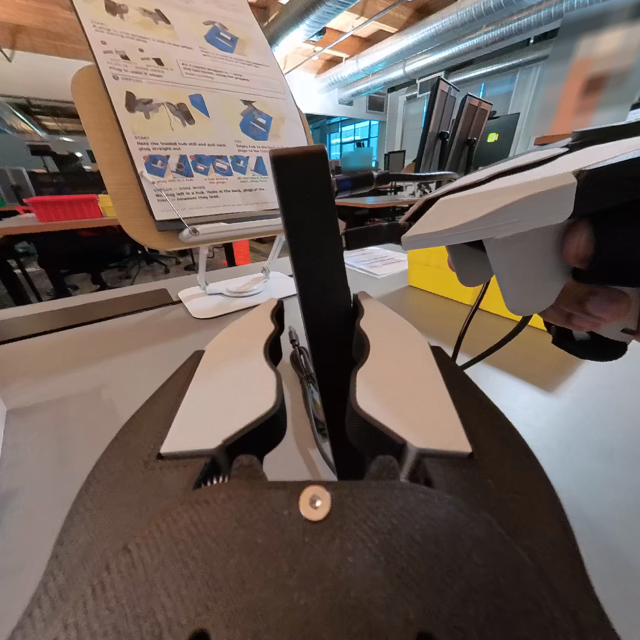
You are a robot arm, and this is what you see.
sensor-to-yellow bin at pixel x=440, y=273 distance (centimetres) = 47.8
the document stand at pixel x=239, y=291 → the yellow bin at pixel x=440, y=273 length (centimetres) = 37.3
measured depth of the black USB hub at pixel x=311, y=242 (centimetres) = 10.6
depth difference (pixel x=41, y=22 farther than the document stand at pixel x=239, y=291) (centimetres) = 355.1
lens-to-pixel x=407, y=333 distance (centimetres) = 10.1
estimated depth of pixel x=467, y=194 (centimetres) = 10.2
